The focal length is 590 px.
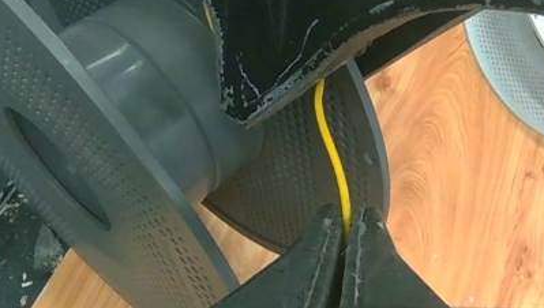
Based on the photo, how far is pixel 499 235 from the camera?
0.406 m

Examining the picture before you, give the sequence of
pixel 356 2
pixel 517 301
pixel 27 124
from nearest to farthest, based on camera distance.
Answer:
pixel 356 2, pixel 27 124, pixel 517 301

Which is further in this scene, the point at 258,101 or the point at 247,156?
the point at 247,156

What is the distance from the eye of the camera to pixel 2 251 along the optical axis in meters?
0.300

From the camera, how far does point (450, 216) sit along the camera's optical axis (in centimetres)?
39.5

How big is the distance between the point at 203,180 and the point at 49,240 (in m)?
0.134

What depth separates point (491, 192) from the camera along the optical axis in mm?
414

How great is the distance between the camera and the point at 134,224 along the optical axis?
0.571 feet

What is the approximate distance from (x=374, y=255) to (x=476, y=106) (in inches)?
14.19

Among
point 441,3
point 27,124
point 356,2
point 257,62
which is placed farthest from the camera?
point 27,124

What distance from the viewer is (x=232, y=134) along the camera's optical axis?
0.713 ft

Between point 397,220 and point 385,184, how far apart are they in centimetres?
19.8

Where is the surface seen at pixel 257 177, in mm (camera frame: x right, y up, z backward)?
(-5, -10, -248)

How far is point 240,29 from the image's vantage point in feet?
0.518

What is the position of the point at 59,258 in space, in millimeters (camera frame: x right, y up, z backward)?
(-105, -53, -314)

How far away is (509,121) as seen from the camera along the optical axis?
44.0 cm

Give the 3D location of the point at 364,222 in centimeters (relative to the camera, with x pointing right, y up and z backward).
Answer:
(2.1, -1.5, -12.8)

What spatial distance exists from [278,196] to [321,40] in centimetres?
12.0

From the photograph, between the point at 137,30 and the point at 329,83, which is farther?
the point at 137,30

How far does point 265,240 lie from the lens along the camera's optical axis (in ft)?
0.921

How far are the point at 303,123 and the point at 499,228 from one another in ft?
0.873

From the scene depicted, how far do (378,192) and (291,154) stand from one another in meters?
0.043

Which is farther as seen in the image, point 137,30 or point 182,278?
point 137,30
